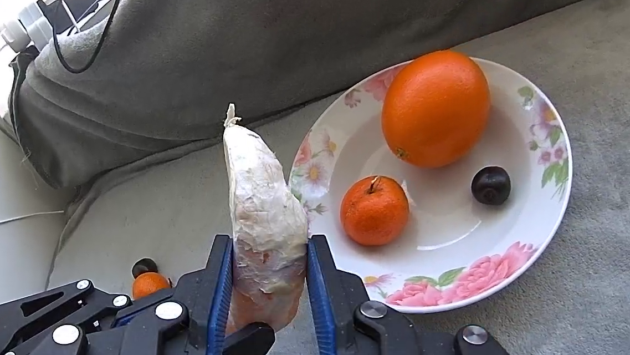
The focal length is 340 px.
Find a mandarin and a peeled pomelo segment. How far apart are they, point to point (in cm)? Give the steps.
Mandarin: pixel (375, 211), depth ≈ 17.4 cm
Peeled pomelo segment: pixel (264, 208), depth ≈ 11.0 cm
Offset across the image ≈ 6.0 cm
Depth offset = 17.4 - 11.0 = 6.4 cm
Straight-line distance = √(offset across the image² + depth offset²) = √(6.0² + 6.4²) = 8.8 cm
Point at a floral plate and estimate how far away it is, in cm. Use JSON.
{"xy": [552, 197], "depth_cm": 12.4}
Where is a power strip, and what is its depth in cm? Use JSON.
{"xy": [37, 25], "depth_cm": 31.7}
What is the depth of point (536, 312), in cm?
11.8
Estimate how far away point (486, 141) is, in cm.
18.4
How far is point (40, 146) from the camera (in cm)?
39.8
